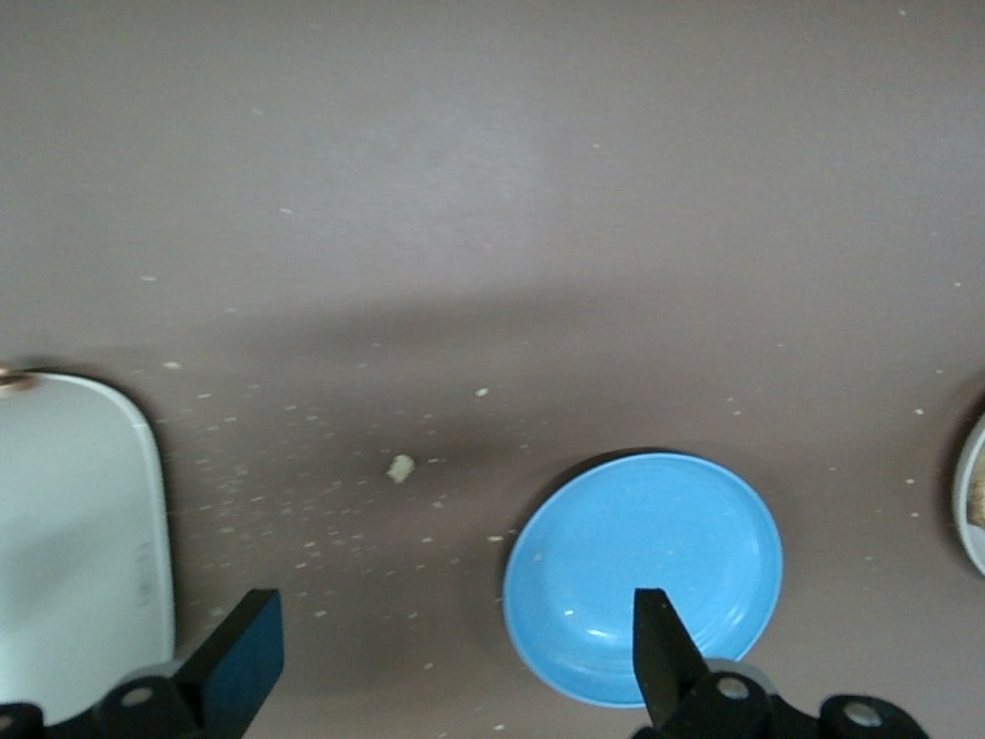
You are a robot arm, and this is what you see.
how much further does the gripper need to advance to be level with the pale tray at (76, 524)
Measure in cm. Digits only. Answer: 12.7
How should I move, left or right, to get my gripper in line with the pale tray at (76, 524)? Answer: left
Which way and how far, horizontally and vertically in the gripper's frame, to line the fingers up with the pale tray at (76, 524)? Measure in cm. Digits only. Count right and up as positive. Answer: [-19.9, -2.3]
